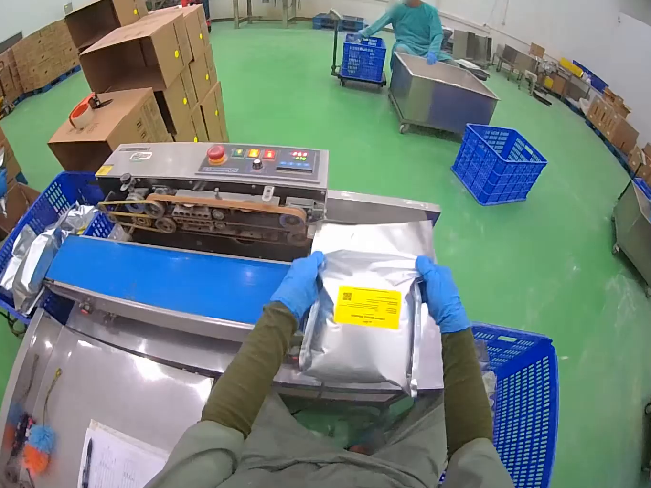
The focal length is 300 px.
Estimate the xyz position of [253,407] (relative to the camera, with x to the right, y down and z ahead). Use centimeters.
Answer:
(-9.4, 22.6, 35.1)

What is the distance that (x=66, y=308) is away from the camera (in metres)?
0.561

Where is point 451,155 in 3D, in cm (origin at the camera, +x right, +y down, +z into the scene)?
(102.7, -69.9, 214.3)

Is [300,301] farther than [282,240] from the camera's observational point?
No

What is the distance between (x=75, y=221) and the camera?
32.07 inches

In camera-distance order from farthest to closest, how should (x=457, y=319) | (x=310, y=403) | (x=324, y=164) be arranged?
(x=310, y=403) > (x=324, y=164) > (x=457, y=319)

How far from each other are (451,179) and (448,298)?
1.851 m

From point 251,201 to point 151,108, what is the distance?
76.2 centimetres

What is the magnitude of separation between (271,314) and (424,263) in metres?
0.269

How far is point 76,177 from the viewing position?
87.7cm

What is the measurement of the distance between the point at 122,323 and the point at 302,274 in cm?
51.9

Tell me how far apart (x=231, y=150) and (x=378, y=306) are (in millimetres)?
442

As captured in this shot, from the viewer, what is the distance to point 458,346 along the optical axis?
16.07 inches

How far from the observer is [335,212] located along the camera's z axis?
0.911 metres

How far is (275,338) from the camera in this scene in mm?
411

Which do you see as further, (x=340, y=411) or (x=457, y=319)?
(x=340, y=411)

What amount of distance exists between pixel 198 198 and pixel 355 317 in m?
0.373

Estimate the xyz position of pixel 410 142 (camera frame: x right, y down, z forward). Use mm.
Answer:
(724, -833, 2277)

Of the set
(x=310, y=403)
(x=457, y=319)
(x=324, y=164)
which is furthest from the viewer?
(x=310, y=403)

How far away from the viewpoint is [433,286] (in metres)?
0.451

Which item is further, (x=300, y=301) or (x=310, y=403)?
(x=310, y=403)

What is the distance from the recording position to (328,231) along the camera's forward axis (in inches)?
22.35

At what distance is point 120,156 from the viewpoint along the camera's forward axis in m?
0.581
